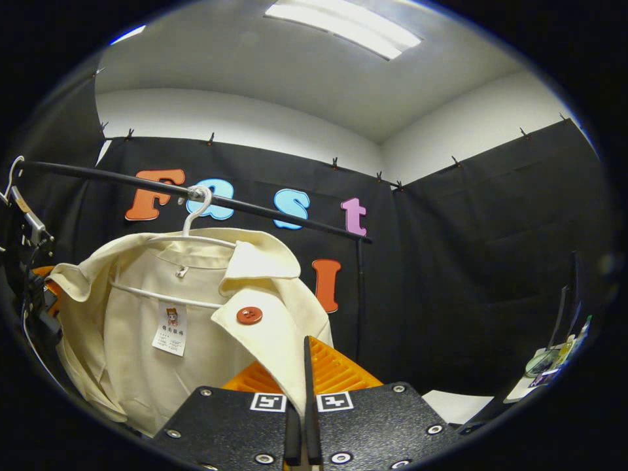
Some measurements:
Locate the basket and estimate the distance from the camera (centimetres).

no basket in view

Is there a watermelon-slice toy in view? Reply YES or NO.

NO

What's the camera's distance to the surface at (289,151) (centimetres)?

201.0

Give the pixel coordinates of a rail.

(270,212)

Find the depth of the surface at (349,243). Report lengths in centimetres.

120.4

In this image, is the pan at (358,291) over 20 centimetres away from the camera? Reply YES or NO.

not visible

